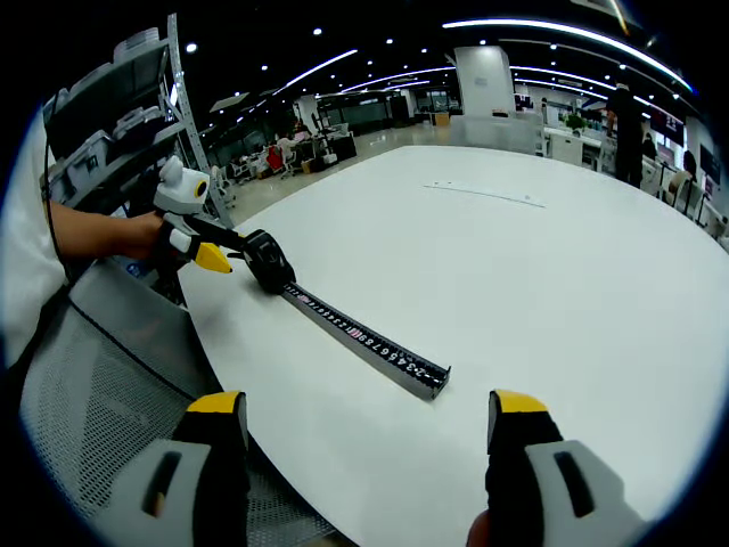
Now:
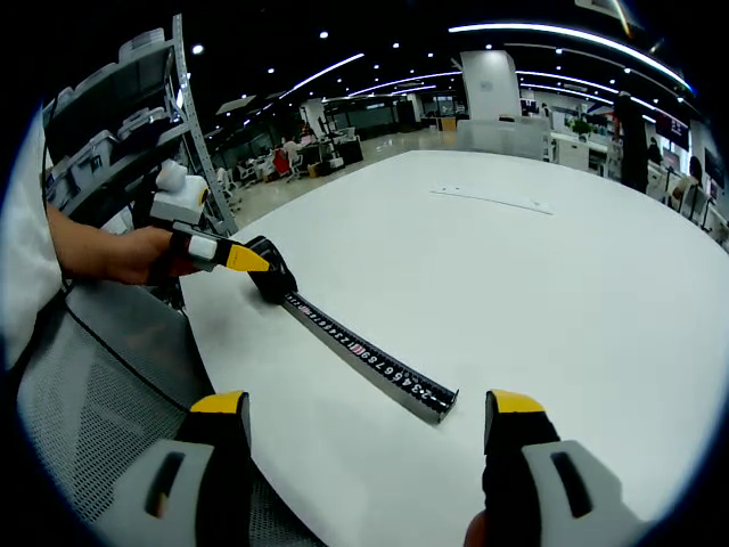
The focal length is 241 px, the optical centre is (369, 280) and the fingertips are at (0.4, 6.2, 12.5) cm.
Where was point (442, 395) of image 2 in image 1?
[435, 373]
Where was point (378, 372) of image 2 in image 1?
[375, 352]
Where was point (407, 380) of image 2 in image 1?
[402, 359]
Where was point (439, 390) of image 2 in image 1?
[432, 368]
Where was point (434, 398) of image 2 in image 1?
[428, 375]
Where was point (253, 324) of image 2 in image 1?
[253, 313]
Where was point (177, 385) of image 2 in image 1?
[181, 375]
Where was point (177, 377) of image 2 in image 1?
[181, 368]
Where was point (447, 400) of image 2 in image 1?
[439, 377]
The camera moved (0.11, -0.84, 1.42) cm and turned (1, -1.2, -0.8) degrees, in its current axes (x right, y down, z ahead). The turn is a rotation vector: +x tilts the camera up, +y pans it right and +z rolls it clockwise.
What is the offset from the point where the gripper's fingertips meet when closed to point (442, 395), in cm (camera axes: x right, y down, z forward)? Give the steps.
Same point in image 1: (435, 373)
Lens distortion: too large to triangulate
Estimated depth ~ 16.7 cm
Right of the camera ~ 5.6 cm
Down from the camera ~ 8.9 cm
Offset = (right, down, depth) - fingertips = (5.6, 8.9, 16.7) - (0.4, 6.2, 12.5) = (5.2, 2.7, 4.2) cm
Is that point where the fingertips would close? no
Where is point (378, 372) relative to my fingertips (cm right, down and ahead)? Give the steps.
Same point in image 1: (375, 352)
Lens distortion: too large to triangulate
Estimated depth ~ 20.0 cm
Right of the camera ~ 0.8 cm
Down from the camera ~ 8.0 cm
Offset = (right, down, depth) - fingertips = (0.8, 8.0, 20.0) - (0.4, 6.2, 12.5) = (0.4, 1.8, 7.5) cm
Is that point where the fingertips would close? no
